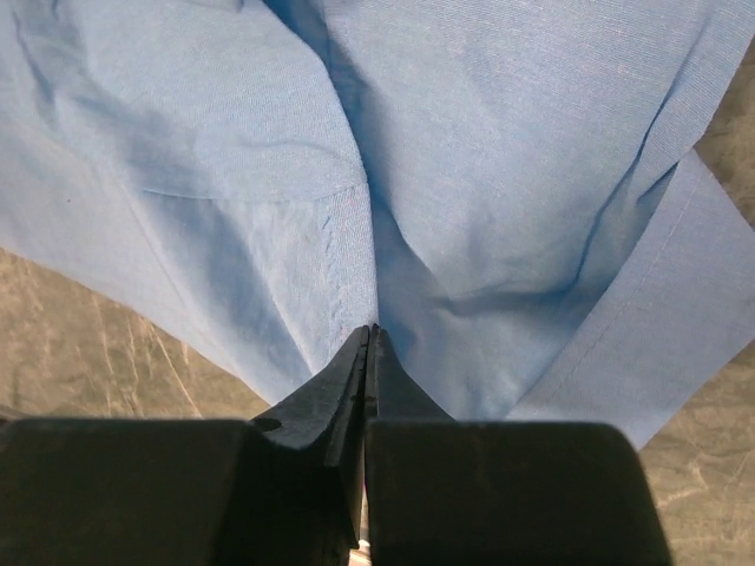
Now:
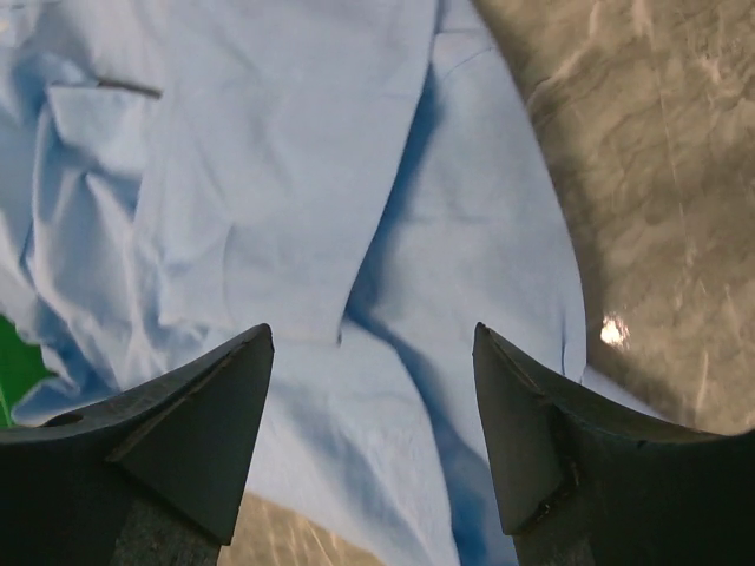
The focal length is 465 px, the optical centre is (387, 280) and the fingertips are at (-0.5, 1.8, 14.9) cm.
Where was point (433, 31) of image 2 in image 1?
out of view
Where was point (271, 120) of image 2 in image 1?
out of view
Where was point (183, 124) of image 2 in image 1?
out of view
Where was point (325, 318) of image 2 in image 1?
out of view
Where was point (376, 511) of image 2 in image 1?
[251, 319]
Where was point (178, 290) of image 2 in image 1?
out of view
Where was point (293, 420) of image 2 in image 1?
[129, 170]
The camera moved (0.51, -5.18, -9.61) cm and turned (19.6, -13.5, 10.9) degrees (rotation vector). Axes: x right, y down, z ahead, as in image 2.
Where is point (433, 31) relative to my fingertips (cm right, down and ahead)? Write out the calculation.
Match in image 1: out of view, so can't triangulate
Depth ~ 19.4 cm
Right of the camera = (x - centre x) * depth / focal length = (433 - 387) * 19.4 / 465 = 1.9 cm
Down from the camera = (y - centre y) * depth / focal length = (31 - 280) * 19.4 / 465 = -10.4 cm
From the fingertips = (right, down, depth) - fingertips = (1.9, -10.4, 19.4) - (-0.5, 1.8, 14.9) = (2.4, -12.2, 4.5) cm
If I closed now, would that point be between the fingertips? no
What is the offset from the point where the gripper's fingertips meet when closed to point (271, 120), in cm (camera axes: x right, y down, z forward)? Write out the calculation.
Match in image 1: out of view, so can't triangulate
Depth ~ 22.6 cm
Right of the camera = (x - centre x) * depth / focal length = (271 - 387) * 22.6 / 465 = -5.6 cm
Down from the camera = (y - centre y) * depth / focal length = (120 - 280) * 22.6 / 465 = -7.8 cm
From the fingertips = (right, down, depth) - fingertips = (-5.6, -7.8, 22.6) - (-0.5, 1.8, 14.9) = (-5.1, -9.6, 7.7) cm
If I closed now, would that point be between the fingertips? no
